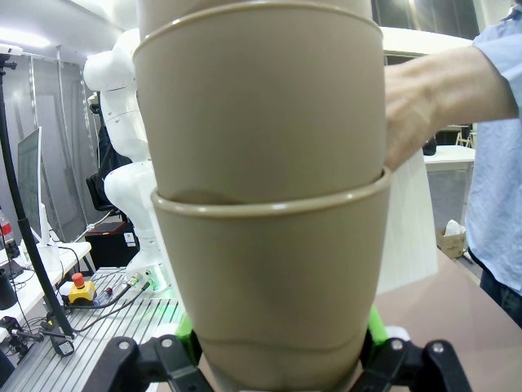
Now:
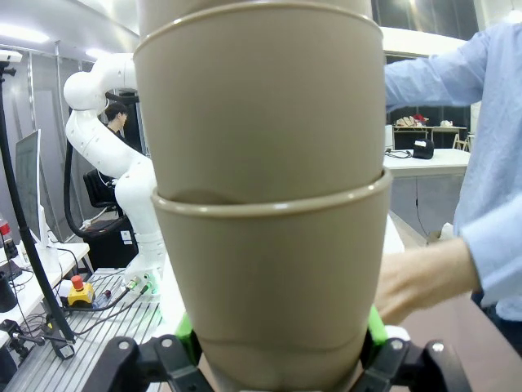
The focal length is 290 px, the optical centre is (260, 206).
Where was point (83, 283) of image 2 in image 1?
[84, 281]
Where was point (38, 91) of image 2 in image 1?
[40, 95]
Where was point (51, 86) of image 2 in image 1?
[53, 90]
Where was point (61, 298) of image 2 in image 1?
[62, 296]
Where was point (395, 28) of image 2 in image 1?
[395, 27]
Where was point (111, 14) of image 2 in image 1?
[111, 17]
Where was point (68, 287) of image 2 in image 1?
[70, 285]
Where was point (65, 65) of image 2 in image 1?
[67, 70]
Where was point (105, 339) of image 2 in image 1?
[106, 336]
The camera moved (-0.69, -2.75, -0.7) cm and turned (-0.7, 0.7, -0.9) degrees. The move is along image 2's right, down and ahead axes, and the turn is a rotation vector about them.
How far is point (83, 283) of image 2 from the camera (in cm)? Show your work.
In image 1: (84, 281)
Lens distortion: too large to triangulate
Estimated depth ≈ 82.4 cm
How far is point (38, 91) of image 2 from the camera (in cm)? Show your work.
In image 1: (40, 95)
Lens distortion: too large to triangulate
Estimated depth ≈ 283.6 cm
